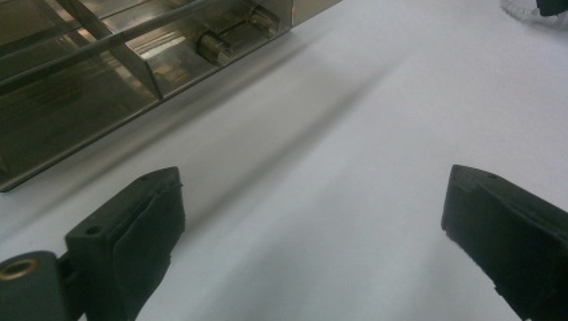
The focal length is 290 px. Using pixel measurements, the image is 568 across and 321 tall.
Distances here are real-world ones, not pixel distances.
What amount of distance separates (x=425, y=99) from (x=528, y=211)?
0.535 feet

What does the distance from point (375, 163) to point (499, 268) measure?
0.113 meters

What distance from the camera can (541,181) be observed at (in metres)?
0.171

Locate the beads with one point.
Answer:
(523, 10)

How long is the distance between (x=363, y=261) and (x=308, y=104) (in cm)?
11.2

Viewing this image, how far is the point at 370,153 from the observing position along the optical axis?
18.2cm

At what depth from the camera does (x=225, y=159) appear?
178 millimetres

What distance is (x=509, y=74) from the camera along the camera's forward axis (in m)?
0.228

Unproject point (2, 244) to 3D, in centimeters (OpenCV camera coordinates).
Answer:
(-14.3, 4.2, 14.7)

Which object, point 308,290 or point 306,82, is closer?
point 308,290

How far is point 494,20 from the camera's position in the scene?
273 millimetres

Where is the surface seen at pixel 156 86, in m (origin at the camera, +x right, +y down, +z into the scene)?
(-0.085, -0.049, 0.191)

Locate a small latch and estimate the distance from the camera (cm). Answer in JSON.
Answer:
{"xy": [228, 36], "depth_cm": 21.4}

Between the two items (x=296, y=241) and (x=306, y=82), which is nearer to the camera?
(x=296, y=241)

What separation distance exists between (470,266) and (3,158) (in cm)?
24.6

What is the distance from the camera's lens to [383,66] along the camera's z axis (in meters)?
0.233

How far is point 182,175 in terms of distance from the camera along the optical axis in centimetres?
17.2

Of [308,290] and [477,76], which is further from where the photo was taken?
[477,76]

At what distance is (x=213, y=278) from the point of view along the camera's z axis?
0.138 m
